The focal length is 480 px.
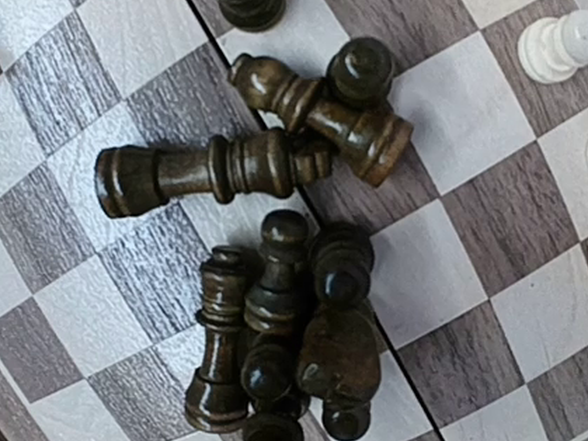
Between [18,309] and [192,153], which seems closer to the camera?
[192,153]

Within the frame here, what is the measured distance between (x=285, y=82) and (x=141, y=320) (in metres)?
0.076

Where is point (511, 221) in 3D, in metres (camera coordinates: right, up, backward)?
(0.055, 0.000, -0.113)

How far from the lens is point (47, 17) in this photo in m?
0.113

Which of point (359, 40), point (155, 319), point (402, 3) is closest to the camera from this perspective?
point (359, 40)

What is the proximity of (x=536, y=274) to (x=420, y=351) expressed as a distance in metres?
0.037

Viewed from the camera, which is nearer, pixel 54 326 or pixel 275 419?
pixel 275 419

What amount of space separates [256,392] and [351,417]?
0.022m

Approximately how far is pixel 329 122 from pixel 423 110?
0.085 feet

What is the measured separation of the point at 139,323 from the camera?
0.128 metres

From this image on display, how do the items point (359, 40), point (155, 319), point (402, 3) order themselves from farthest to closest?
point (155, 319) → point (402, 3) → point (359, 40)

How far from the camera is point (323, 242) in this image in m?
0.109

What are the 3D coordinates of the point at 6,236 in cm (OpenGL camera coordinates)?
(-8.8, -0.5, -12.8)

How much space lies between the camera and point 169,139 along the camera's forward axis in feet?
0.383

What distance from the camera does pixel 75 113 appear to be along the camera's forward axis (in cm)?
11.8

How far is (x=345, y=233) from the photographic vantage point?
0.364ft

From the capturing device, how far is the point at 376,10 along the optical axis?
0.348 feet

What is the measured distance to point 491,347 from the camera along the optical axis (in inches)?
4.70

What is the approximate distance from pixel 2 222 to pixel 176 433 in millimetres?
84

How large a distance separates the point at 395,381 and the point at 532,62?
89 mm

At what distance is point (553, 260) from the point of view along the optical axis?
0.372ft

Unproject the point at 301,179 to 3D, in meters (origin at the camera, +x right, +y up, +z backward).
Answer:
(0.001, 0.009, -0.102)
